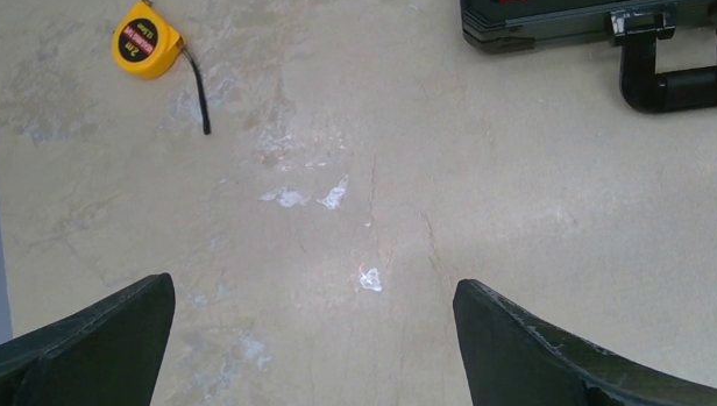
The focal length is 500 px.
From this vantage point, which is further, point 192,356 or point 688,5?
point 192,356

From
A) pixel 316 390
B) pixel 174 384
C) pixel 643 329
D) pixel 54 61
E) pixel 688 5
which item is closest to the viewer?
pixel 688 5

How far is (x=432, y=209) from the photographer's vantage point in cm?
37.5

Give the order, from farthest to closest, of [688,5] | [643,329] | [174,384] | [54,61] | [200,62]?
1. [54,61]
2. [200,62]
3. [174,384]
4. [643,329]
5. [688,5]

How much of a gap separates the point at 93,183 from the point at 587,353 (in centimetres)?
45.2

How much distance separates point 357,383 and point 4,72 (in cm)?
45.2

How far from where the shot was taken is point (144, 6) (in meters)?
0.427

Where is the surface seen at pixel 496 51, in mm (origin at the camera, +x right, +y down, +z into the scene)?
(99, -109, 365)

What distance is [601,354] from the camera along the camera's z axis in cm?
9.1

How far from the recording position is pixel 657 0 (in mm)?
306

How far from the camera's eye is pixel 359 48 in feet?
1.318

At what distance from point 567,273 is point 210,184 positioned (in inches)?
11.17

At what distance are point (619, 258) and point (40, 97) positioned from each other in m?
0.516

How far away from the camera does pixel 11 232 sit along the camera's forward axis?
0.457 metres

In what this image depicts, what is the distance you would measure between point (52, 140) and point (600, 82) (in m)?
0.469

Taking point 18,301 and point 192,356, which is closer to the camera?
point 192,356

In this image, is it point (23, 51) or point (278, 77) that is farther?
point (23, 51)

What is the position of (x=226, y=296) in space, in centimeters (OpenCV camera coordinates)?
(-10.8, 7.5, 40.3)

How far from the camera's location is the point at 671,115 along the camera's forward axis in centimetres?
34.8

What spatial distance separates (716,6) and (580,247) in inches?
6.63

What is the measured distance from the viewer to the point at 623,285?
1.124 feet

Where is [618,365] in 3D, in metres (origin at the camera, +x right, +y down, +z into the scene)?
(0.043, 0.027, 0.084)

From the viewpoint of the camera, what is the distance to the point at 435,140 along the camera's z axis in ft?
1.248
